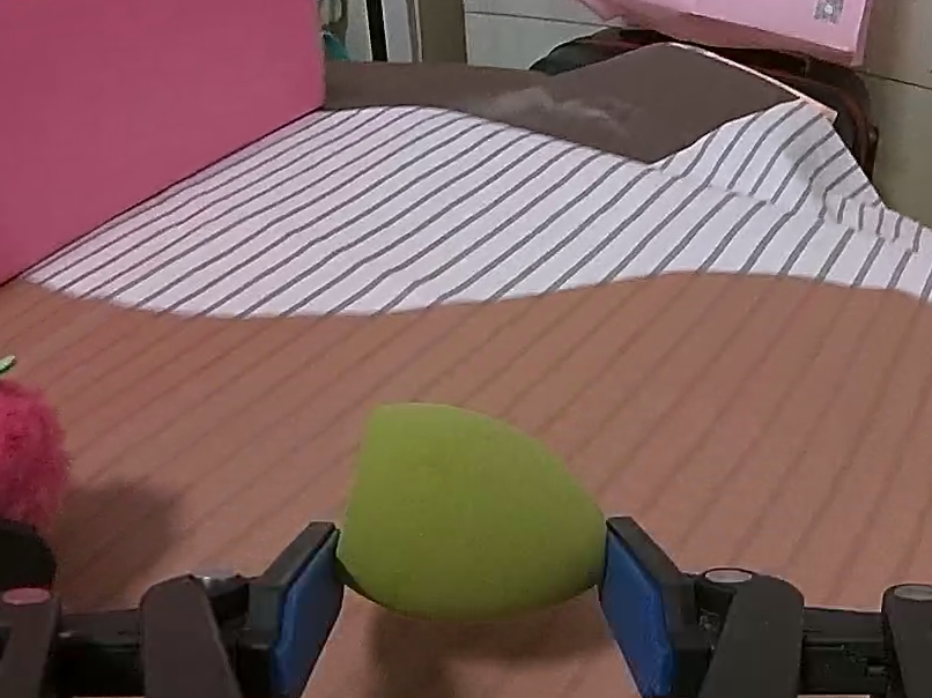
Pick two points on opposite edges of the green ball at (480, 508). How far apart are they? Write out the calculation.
Actual size ~ 3.3 cm
Edges: (455, 618), (501, 423)
Apparent size = sqrt((501 - 455)**2 + (618 - 423)**2) = 200 px
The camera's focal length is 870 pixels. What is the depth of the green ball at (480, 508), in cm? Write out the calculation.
Depth = focal length * actual size / apparent size = 870 * 3.3 / 200 = 14.4 cm
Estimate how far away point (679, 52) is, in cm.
50.3
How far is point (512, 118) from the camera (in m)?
0.458
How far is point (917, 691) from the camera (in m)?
0.067
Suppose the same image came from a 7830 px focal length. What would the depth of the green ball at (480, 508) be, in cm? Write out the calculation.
Depth = focal length * actual size / apparent size = 7830 * 3.3 / 200 = 129.2 cm
